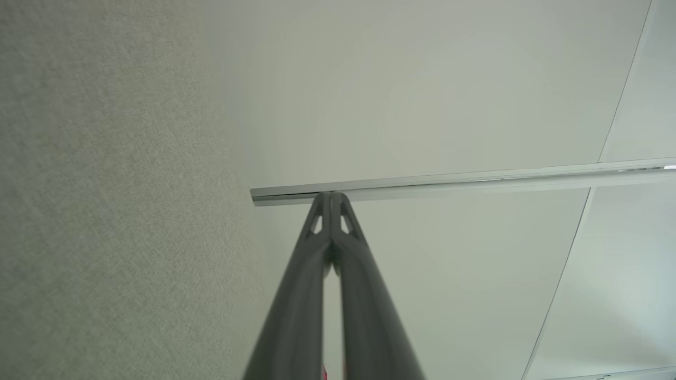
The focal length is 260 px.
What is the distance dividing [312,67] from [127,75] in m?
0.487

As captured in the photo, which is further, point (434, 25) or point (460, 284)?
point (460, 284)

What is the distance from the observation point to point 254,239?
393 millimetres

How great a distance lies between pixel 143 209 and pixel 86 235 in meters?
0.044

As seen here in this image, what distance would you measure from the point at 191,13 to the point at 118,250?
264 mm

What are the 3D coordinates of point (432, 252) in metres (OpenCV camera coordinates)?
(0.304, 0.214, 0.813)

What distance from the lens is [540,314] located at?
88.8 cm

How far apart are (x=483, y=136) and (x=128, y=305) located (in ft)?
2.457

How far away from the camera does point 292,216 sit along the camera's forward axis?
71.4 centimetres

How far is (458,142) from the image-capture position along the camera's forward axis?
0.677 m

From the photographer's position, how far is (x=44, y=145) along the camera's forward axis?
0.433 feet

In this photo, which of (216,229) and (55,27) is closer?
(55,27)

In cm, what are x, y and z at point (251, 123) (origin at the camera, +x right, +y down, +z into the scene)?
(-22.2, -15.8, 67.8)

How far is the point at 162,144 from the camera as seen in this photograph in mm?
219

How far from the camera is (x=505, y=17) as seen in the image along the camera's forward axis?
0.556 meters

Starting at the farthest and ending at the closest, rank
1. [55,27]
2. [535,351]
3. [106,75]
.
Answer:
1. [535,351]
2. [106,75]
3. [55,27]

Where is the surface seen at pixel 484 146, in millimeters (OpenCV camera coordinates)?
(389, -99, 676)

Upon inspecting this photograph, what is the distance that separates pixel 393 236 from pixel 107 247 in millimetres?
729

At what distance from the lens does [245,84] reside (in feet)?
2.123

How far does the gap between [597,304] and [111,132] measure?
1.314 m

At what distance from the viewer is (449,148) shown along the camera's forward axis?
2.244 ft

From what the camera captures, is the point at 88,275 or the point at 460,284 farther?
the point at 460,284

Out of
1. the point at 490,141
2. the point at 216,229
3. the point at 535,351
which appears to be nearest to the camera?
the point at 216,229
